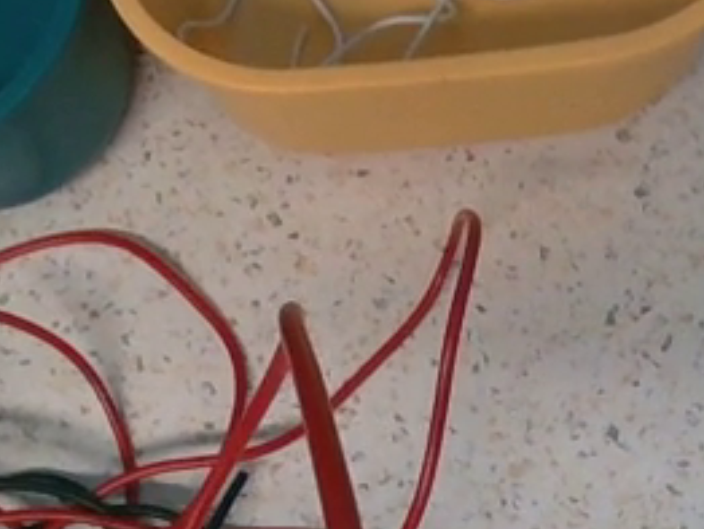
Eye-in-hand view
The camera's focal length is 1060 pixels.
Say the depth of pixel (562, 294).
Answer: around 11.3 inches
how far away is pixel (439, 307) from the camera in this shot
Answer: around 11.4 inches
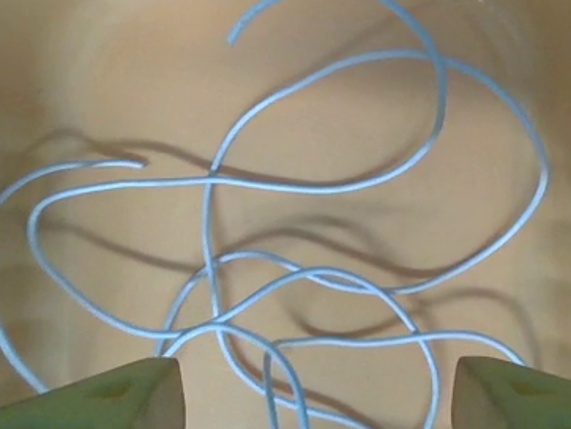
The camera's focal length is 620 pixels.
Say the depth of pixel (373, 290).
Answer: around 6.6 inches
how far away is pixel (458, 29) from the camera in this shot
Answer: around 6.4 inches
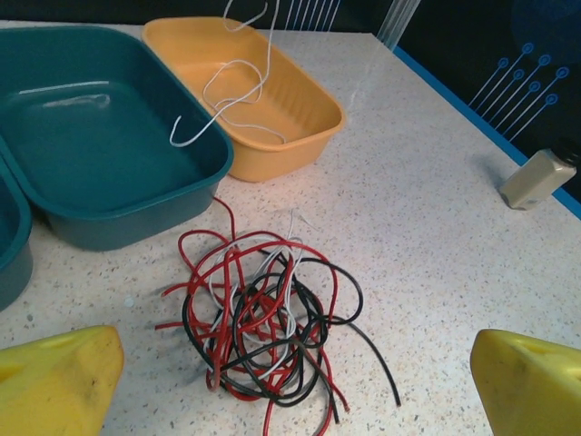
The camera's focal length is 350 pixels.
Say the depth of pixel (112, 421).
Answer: around 8.8 inches
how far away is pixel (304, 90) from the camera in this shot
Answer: around 17.7 inches
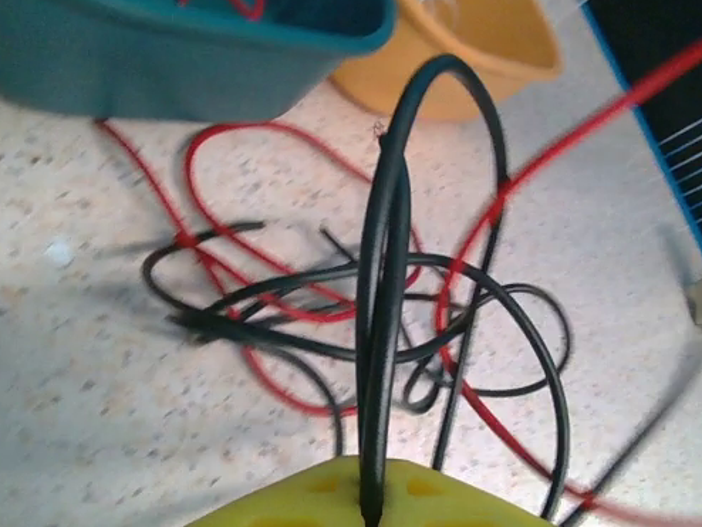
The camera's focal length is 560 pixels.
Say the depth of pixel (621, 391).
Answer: around 13.8 inches
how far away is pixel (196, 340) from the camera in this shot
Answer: around 7.1 inches
